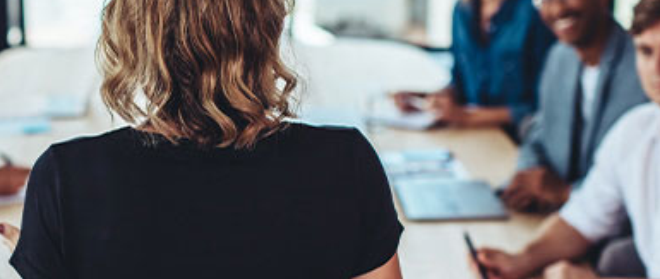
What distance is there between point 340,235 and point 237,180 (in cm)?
15

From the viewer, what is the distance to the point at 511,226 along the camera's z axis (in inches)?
117

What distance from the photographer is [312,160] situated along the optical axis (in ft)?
4.89

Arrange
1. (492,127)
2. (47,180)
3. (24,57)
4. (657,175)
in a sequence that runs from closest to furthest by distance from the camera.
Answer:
(47,180), (657,175), (492,127), (24,57)

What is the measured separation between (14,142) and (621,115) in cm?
170

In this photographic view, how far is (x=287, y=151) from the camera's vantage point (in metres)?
1.49

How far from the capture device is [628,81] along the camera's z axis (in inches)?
130

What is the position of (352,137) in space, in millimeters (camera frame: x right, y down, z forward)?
(26, -2, 1519)

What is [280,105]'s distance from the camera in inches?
59.1

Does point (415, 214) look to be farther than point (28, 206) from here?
Yes

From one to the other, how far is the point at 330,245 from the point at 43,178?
1.12ft

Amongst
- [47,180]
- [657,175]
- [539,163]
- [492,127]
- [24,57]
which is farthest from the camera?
[24,57]

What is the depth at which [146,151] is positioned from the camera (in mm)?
1454

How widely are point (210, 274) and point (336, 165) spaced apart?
0.19 meters

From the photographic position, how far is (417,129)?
3981mm

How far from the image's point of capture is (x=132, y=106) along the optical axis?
1.48m

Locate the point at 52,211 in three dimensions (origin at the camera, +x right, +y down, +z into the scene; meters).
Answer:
(-0.31, 0.08, 1.44)

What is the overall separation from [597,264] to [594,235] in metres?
0.11

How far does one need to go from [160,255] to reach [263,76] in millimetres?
238

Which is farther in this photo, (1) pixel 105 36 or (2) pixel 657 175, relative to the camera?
(2) pixel 657 175

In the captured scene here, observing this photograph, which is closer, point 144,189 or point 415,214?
point 144,189

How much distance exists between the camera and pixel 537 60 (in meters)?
4.30

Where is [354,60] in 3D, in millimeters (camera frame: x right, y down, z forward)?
(96, -319, 5208)
